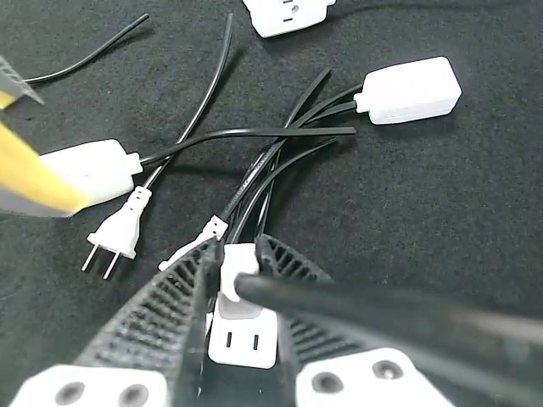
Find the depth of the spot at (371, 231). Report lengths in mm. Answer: 205 millimeters
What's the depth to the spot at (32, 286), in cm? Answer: 20.0 centimeters
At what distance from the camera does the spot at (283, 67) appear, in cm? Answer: 25.1 centimeters
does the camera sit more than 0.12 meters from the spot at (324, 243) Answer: Yes
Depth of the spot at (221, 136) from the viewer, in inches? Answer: 8.6 inches
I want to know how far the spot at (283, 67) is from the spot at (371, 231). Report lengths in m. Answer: 0.121 meters
